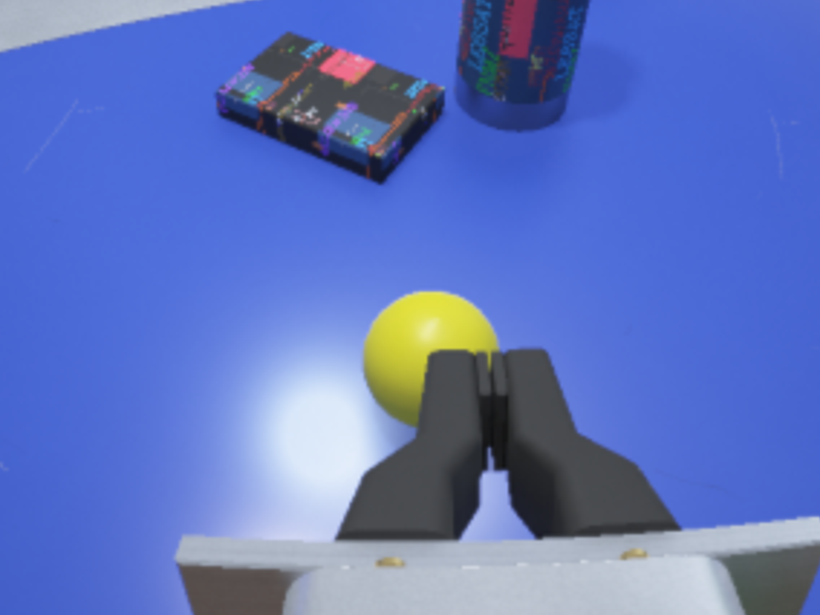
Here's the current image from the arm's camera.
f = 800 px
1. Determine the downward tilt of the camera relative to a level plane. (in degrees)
54
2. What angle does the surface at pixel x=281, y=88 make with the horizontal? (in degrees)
0
